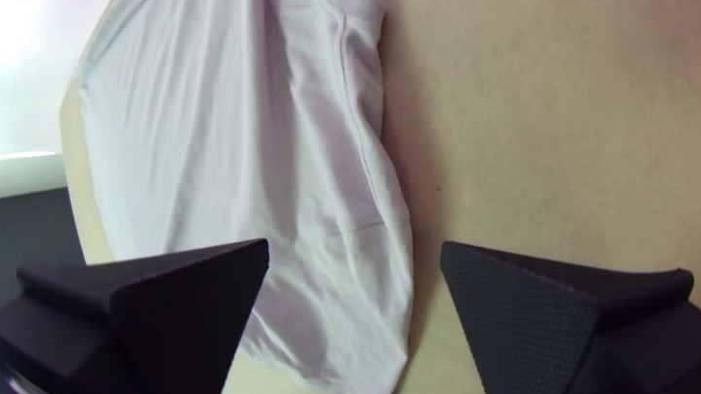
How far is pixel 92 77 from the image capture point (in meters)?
0.47

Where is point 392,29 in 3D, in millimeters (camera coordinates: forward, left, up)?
(192, -27, 106)

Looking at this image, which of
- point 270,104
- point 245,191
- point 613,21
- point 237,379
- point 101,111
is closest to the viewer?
point 613,21

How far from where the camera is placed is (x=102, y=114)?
0.45 m

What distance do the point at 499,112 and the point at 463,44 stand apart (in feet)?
0.15

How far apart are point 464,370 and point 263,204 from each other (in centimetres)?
20.8

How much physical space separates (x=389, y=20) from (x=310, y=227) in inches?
6.31

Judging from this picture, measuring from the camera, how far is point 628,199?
14.2 cm

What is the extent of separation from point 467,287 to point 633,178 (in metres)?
0.14

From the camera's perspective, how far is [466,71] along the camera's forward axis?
6.93 inches

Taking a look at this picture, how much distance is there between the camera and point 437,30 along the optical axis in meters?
0.18

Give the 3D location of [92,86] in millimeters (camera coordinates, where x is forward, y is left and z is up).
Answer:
(474, 503, 198)

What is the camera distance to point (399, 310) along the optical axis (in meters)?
0.23

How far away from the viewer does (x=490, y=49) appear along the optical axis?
0.17 meters

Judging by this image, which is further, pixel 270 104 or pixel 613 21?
pixel 270 104

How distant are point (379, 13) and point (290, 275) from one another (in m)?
0.21

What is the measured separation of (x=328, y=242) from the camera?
24.8cm

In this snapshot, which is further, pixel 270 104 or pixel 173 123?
pixel 173 123

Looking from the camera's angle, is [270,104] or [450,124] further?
[270,104]

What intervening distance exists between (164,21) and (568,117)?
1.375 feet

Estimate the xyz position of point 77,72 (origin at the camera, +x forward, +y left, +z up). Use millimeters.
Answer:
(530, 630, 265)

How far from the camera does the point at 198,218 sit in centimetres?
32.9

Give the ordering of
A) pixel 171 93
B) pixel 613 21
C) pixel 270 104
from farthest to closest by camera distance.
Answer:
1. pixel 171 93
2. pixel 270 104
3. pixel 613 21
